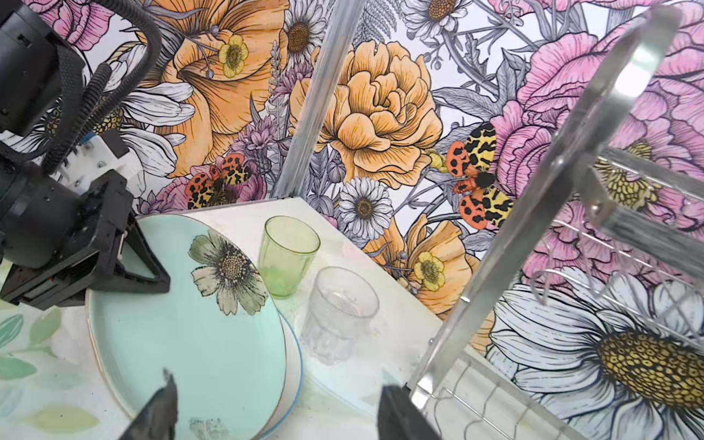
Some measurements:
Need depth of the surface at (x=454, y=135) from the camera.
Roughly 64.3 centimetres from the viewpoint.
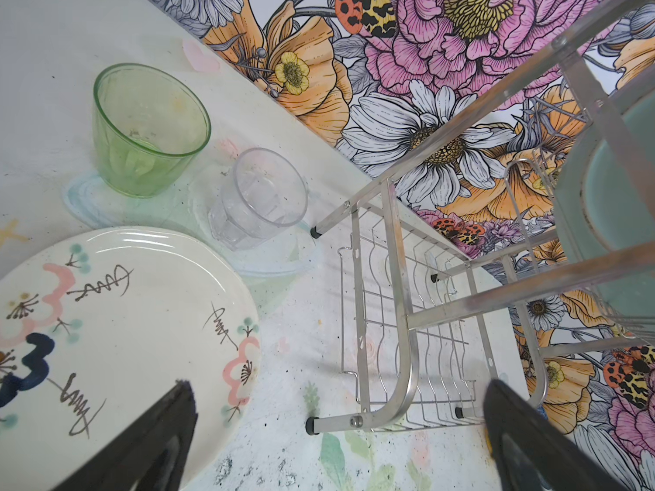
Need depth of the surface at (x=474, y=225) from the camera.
Roughly 71.6 centimetres from the viewpoint.
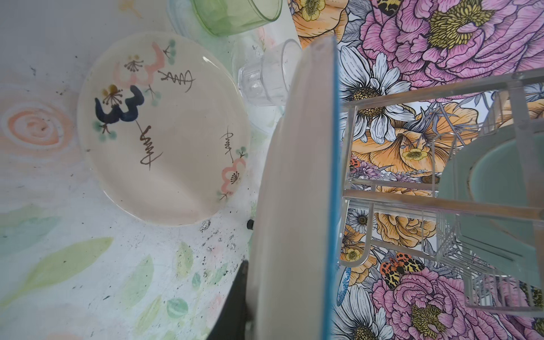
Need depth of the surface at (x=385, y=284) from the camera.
Roughly 76.5 centimetres from the viewpoint.
